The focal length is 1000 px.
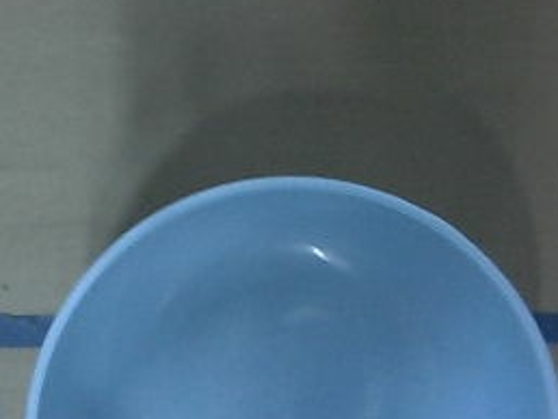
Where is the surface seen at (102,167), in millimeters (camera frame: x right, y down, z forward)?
(-53, -13, 300)

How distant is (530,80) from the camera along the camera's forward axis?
1.006 feet

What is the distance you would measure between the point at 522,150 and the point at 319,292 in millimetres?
76

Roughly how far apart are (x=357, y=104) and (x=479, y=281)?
0.224 feet

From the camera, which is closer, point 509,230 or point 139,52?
point 139,52

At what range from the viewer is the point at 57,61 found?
29.2cm

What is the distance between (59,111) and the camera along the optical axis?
29.6cm

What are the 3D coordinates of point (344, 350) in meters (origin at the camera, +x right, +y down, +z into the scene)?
(0.019, 0.042, 0.307)

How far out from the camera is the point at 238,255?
28.9 centimetres

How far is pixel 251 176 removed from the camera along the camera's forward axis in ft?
1.003

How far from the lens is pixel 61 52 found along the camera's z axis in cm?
29.2

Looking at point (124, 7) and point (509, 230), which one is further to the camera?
point (509, 230)

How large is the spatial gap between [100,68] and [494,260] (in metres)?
0.134

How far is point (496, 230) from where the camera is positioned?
31.6cm

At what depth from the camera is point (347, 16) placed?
0.298 m

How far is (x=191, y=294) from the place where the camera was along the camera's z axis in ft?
0.964

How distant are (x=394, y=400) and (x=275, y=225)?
0.227 ft

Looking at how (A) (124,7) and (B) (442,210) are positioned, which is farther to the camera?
(B) (442,210)

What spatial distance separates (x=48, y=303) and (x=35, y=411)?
59mm

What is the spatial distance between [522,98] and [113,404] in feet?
0.496

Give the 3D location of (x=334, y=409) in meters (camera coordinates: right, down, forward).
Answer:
(0.016, 0.059, 0.311)
